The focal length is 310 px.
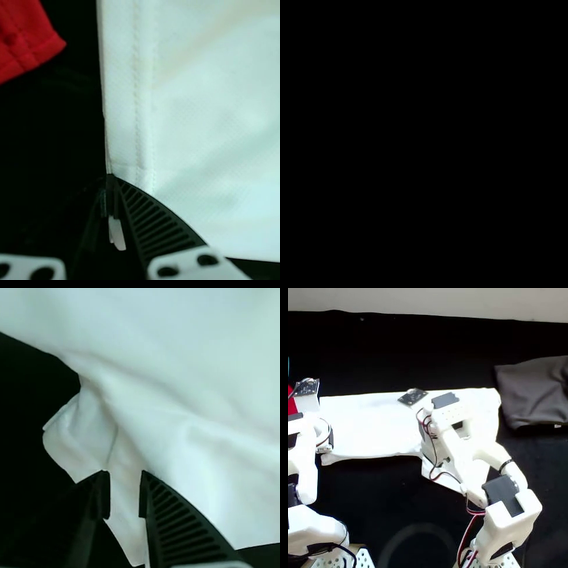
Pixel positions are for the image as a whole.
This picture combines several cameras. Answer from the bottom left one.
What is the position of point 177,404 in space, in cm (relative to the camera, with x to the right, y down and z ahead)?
(1.6, -1.0, 13.3)

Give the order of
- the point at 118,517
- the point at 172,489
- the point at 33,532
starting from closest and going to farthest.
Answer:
the point at 33,532 < the point at 172,489 < the point at 118,517

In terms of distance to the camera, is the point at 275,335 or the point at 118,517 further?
the point at 118,517

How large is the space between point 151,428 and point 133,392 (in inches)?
0.68

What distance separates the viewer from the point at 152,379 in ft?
0.418

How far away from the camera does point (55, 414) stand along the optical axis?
5.50 inches

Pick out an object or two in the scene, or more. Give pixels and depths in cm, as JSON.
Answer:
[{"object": "white shirt", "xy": [210, 376], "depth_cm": 12.8}]

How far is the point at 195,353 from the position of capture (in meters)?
0.124

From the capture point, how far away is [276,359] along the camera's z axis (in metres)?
0.127

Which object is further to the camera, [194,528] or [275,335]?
[275,335]

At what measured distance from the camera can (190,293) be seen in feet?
0.388

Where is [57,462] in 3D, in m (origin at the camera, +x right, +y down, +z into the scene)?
(-0.039, 0.016, 0.144)

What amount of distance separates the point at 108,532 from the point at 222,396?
10.1cm

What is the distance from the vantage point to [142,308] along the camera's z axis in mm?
119

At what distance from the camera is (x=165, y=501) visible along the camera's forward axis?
110 mm

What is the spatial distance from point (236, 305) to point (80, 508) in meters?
0.095

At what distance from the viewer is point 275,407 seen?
0.444 feet

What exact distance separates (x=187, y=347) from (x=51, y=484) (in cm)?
9.8
